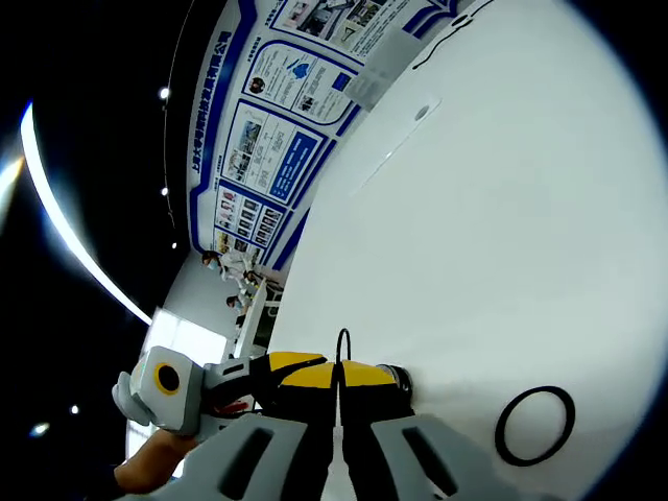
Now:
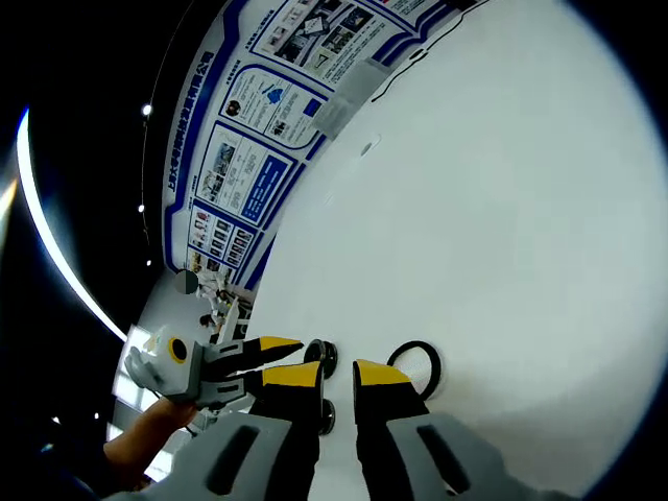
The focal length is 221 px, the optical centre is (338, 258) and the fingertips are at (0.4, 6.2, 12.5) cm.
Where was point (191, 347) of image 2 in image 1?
[187, 371]
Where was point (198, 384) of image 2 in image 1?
[198, 417]
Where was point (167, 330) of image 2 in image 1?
[154, 355]
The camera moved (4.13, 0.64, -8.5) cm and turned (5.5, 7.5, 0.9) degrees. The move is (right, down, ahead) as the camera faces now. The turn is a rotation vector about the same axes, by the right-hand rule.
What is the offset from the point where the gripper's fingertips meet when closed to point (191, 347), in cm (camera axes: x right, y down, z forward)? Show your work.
Same point in image 1: (187, 371)
Lens distortion: too large to triangulate
Depth: about 19.3 cm
Right of the camera: about -16.4 cm
Down from the camera: about 9.9 cm
Offset = (right, down, depth) - fingertips = (-16.4, 9.9, 19.3) - (0.4, 6.2, 12.5) = (-16.8, 3.7, 6.8) cm
Would the fingertips close on that exact spot? no
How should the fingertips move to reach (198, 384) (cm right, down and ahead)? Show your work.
Same point in image 1: (198, 417)
Lens distortion: too large to triangulate
Depth: about 18.0 cm
Right of the camera: about -15.5 cm
Down from the camera: about 14.0 cm
Offset = (right, down, depth) - fingertips = (-15.5, 14.0, 18.0) - (0.4, 6.2, 12.5) = (-15.9, 7.8, 5.5) cm
Would the fingertips close on that exact spot? no
